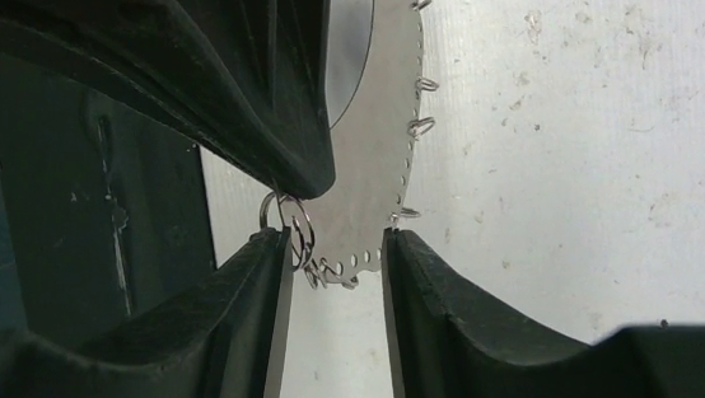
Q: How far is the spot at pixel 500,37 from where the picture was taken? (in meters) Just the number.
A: 0.355
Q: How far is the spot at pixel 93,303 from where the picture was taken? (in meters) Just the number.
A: 0.374
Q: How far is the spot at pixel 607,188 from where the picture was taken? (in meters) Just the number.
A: 0.371
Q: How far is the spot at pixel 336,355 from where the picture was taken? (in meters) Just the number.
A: 0.386
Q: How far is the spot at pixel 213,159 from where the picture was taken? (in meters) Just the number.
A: 0.363
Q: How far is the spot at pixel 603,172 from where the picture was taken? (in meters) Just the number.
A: 0.370
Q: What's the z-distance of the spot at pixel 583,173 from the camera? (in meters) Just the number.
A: 0.370
